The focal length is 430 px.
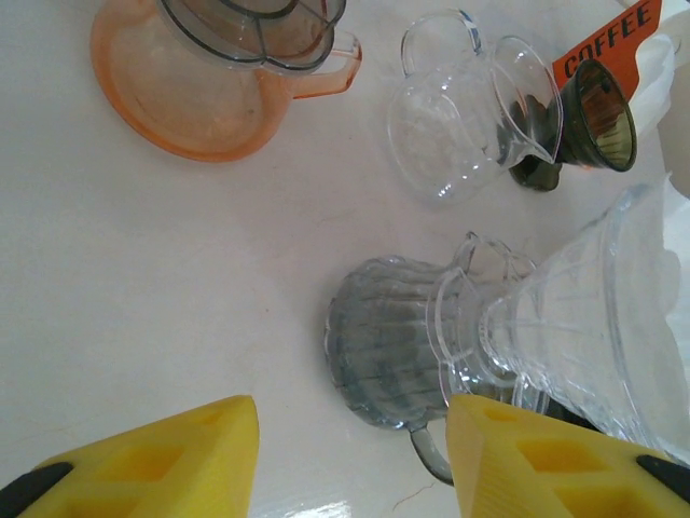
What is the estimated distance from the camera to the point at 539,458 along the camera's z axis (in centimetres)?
7.1

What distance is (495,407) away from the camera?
83 mm

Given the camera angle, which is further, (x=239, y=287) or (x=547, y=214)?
(x=547, y=214)

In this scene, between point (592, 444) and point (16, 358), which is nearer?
point (592, 444)

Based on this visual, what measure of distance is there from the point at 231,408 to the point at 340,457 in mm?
198

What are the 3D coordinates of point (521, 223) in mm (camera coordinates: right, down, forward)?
(171, -34, 412)

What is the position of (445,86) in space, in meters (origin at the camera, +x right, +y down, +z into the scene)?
(0.090, -0.154, 0.378)

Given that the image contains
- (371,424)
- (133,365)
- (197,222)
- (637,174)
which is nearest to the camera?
(133,365)

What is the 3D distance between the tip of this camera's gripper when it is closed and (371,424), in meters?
0.179

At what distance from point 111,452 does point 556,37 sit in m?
0.637

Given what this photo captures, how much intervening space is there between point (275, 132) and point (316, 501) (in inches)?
8.84

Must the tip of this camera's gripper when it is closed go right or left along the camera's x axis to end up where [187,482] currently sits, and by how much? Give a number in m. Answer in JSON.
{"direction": "left", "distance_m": 0.024}

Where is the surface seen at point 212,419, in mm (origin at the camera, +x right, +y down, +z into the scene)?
(-25, 30, 79)

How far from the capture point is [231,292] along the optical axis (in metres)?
0.237

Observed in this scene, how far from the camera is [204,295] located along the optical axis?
228 mm

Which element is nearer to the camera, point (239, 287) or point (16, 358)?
point (16, 358)

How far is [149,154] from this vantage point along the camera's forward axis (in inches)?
8.83

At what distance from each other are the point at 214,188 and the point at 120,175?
0.158ft

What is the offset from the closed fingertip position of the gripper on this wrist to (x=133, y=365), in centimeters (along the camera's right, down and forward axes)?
(-10.4, 1.7, 10.9)

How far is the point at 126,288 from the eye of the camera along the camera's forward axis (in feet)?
0.680

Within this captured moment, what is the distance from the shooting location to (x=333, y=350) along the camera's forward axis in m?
0.251

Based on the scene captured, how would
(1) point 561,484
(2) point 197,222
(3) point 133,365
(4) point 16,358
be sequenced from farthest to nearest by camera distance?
(2) point 197,222 → (3) point 133,365 → (4) point 16,358 → (1) point 561,484

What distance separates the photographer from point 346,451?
0.260 metres

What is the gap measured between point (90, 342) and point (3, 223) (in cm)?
6.4

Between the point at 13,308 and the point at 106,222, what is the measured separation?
5.3 centimetres

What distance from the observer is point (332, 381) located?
0.855ft

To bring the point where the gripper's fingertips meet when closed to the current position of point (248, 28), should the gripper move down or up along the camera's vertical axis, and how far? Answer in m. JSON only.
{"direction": "up", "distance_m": 0.126}
